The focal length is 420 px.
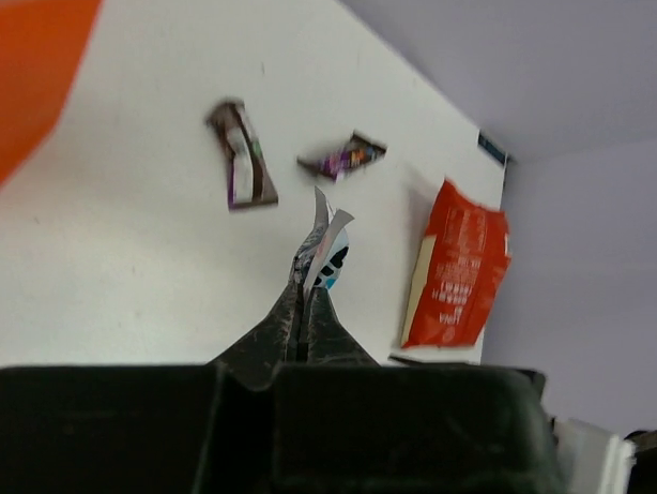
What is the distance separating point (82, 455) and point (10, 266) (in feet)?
1.370

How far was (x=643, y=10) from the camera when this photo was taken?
534 millimetres

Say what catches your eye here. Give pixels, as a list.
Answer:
- silver-blue wrapper (327, 245)

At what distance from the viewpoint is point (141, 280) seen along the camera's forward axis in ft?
1.399

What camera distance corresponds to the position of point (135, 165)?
42.6 centimetres

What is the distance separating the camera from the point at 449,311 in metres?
0.648

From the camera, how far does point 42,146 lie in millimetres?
375

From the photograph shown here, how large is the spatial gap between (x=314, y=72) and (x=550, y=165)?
58.7cm

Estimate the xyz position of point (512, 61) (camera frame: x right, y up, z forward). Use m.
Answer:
(0.292, 0.294, 0.667)

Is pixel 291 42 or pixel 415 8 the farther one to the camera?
pixel 415 8

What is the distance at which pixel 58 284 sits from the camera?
380mm

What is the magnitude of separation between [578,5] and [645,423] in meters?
0.621

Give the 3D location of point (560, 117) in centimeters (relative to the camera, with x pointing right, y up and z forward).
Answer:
(42.5, 23.7, 76.9)

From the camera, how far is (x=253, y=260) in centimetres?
51.0

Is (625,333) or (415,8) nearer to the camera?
(415,8)

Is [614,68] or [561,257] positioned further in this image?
[561,257]

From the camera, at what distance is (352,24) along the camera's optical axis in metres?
0.631

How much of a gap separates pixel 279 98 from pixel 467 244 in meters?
0.346
